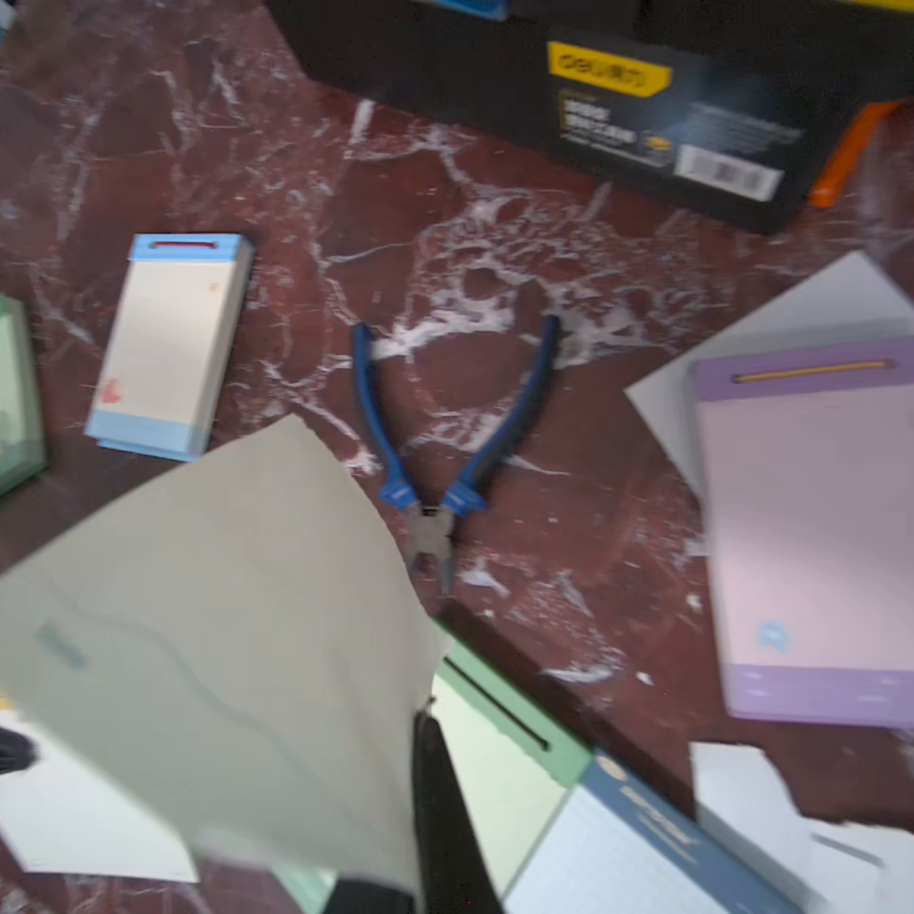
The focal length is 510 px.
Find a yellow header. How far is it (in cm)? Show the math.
Pixel: (634, 78)
Edges: (549, 57), (667, 85)
Apparent size = √((667 - 549)² + (85 - 57)²) = 121 px
Physical size ≈ 5.5 cm
Distance = focal length × physical size / apparent size = 510 × 5.5 / 121 = 23.2 cm
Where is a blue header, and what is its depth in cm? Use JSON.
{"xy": [187, 249], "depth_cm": 36.3}
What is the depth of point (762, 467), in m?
0.227
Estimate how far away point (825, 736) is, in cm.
21.3
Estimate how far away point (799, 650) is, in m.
0.210
